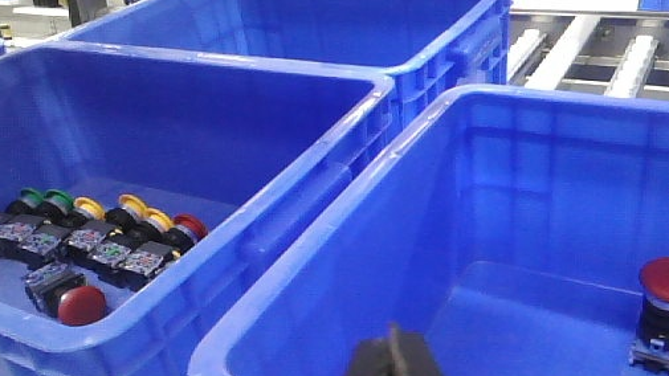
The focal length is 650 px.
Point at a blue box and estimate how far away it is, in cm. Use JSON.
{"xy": [294, 7], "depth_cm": 90.6}
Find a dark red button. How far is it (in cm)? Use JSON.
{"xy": [82, 305], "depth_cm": 53.9}
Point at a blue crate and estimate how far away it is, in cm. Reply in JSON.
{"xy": [501, 229], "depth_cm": 54.0}
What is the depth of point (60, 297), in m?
0.554
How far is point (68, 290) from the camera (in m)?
0.559
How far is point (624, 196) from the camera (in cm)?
47.4
